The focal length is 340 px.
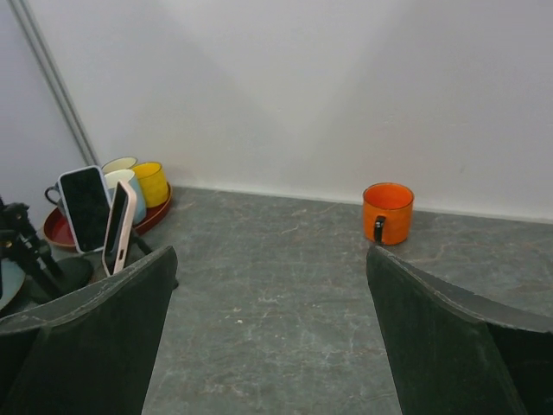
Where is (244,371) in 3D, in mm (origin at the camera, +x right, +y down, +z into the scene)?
(-40, 219, 452)

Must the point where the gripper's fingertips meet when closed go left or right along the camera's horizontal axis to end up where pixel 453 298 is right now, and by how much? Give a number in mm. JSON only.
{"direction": "right", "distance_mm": 49}

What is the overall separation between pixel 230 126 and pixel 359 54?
32.6cm

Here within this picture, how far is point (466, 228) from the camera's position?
634 millimetres

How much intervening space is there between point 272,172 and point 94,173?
0.385 metres

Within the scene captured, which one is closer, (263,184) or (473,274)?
(473,274)

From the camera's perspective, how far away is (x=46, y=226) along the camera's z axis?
778mm

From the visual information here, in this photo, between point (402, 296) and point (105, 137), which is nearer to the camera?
point (402, 296)

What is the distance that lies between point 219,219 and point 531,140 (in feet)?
2.024

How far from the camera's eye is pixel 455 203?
701 mm

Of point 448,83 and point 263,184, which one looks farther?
point 263,184

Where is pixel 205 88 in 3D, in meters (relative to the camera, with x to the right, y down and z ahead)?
(-0.157, -0.269, 0.757)

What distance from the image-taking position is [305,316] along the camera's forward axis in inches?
20.25

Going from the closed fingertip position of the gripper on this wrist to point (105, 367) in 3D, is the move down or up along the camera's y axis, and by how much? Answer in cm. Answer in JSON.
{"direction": "down", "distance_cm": 2.2}

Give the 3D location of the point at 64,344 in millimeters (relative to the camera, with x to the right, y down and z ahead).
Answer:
(-45, 29, 72)

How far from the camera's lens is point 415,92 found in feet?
2.010

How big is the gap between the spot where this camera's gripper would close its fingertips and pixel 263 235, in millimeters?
541

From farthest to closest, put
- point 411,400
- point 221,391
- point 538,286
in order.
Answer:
point 538,286
point 221,391
point 411,400

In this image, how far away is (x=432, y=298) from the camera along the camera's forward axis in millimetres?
88

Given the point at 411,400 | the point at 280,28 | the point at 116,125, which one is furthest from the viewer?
the point at 116,125

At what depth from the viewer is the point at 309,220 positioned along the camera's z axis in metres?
0.715

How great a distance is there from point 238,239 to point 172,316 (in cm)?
20.4

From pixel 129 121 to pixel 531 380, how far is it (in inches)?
38.21

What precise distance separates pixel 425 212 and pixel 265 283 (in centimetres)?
36.6

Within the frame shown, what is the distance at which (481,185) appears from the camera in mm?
663

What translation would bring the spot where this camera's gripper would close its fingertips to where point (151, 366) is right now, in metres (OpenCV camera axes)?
(-0.043, 0.036, -0.028)

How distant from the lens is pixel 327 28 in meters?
0.604
